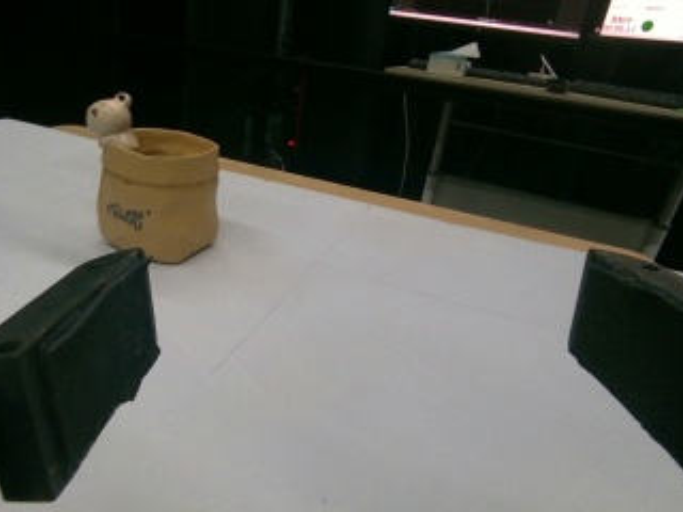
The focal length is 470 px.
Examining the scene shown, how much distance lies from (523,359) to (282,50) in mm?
2022

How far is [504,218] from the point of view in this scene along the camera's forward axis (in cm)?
171.0

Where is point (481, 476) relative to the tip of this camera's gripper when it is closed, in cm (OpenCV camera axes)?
(5.4, 8.6, 8.3)

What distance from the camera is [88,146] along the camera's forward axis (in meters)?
0.540

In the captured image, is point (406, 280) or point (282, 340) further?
point (406, 280)

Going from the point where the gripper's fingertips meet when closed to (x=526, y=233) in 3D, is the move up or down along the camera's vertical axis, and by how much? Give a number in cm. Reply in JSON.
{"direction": "up", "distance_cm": 3.1}

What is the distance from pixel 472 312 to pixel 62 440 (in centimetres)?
27.9

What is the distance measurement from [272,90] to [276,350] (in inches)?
77.06

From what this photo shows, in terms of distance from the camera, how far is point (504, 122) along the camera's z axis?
1.678 m

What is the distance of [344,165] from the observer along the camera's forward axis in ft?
5.894

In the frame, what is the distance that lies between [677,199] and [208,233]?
159.7cm

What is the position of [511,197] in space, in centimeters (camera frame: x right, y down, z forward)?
(60.4, -21.0, 167.7)

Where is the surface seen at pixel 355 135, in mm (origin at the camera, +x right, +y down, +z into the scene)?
(50, -446, 1719)

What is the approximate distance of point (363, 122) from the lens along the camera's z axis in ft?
5.494

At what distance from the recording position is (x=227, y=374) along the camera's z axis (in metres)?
0.230

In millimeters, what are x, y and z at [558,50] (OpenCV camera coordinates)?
(725, -691, 1574)

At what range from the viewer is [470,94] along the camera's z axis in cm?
107.8

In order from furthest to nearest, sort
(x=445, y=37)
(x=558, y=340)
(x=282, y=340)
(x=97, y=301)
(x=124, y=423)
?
(x=445, y=37), (x=558, y=340), (x=282, y=340), (x=124, y=423), (x=97, y=301)

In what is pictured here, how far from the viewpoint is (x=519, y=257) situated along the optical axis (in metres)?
0.405

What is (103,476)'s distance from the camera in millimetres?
171

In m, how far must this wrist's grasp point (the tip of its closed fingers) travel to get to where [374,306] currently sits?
0.194

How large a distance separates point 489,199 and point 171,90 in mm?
1147

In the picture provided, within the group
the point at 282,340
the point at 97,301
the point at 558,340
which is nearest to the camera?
the point at 97,301

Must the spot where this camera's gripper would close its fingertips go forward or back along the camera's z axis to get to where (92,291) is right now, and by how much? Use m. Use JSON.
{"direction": "back", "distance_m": 0.041}

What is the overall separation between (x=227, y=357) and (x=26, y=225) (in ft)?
0.724

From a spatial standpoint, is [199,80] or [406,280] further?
[199,80]

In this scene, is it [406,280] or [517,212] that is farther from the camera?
[517,212]
